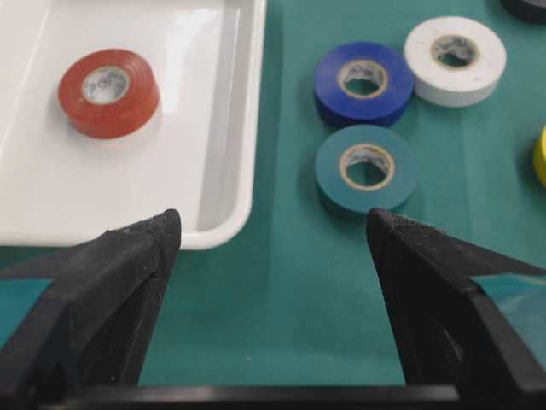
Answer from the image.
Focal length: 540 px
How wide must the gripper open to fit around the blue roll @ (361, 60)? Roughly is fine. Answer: approx. 3 in
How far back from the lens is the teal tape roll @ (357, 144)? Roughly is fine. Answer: approx. 15 in
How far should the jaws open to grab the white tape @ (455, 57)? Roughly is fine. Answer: approx. 3 in
